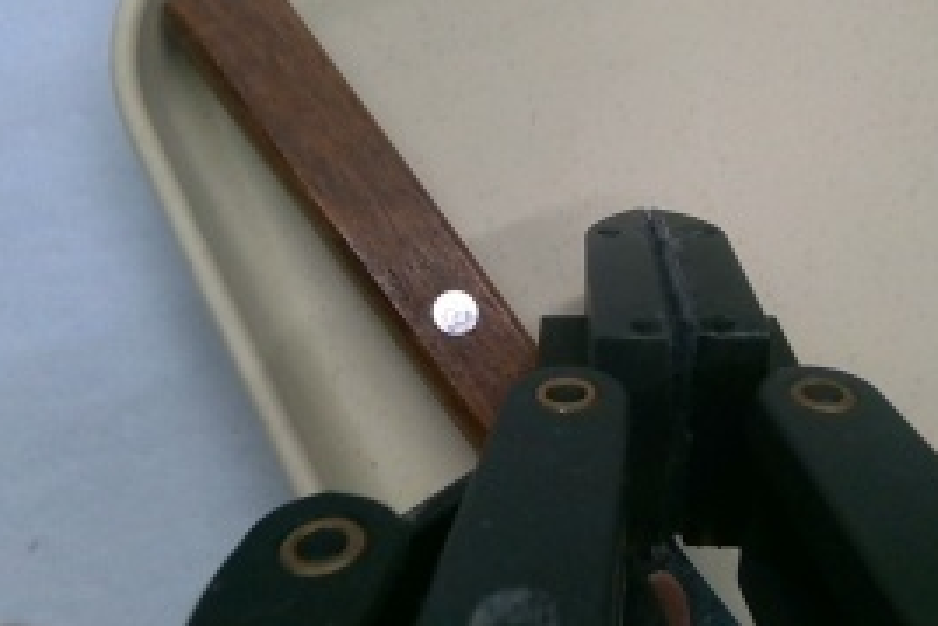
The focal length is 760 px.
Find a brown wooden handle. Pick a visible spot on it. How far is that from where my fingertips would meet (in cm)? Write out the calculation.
Where the fingertips would meet: pixel (635, 316), depth ≈ 11.4 cm
Brown wooden handle: pixel (288, 99), depth ≈ 10.3 cm
Ahead = object depth - fingertip depth = 10.3 - 11.4 = -1.1 cm
Right of the fingertips ≈ -4.8 cm
Down from the fingertips ≈ -3.0 cm
Distance = sqrt(ahead^2 + right^2 + down^2) = sqrt((-1.1)^2 + (-4.8)^2 + (-3.0)^2) = 5.8 cm
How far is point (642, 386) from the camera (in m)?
0.078
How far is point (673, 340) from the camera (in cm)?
8.0
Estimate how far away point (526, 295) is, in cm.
11.3
